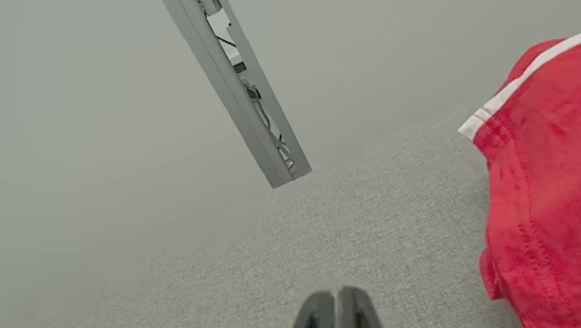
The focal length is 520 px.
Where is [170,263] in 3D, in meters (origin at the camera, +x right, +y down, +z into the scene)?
(-0.094, 0.078, 0.410)

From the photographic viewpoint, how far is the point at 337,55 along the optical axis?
29.64 inches

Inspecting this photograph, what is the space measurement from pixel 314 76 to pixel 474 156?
44.2 centimetres

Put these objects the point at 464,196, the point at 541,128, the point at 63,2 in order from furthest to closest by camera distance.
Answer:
1. the point at 63,2
2. the point at 464,196
3. the point at 541,128

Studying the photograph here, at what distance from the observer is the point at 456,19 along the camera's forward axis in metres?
0.733

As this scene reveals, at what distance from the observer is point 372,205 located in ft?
1.113

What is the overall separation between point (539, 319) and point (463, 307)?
0.049m

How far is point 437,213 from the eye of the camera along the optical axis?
29.9 centimetres

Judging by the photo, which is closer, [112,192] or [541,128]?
[541,128]

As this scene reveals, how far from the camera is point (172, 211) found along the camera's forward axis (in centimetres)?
82.0

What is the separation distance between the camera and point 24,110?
77.5 cm

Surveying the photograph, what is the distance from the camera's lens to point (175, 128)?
2.563ft

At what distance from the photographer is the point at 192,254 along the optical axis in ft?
1.318

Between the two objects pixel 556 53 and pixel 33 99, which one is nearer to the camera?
pixel 556 53

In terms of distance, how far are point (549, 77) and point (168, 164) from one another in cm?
62.6

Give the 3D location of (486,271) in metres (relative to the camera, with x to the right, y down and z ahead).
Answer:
(0.078, 0.042, 0.198)

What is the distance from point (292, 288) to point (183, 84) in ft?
1.721

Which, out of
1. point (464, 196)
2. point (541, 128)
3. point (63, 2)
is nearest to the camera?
point (541, 128)

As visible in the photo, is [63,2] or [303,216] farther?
[63,2]

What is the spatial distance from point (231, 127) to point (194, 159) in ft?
0.242

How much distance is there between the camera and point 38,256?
2.778 feet

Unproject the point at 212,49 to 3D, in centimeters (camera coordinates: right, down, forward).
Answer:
(-10.3, -15.1, 75.1)

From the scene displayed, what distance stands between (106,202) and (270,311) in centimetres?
59.8
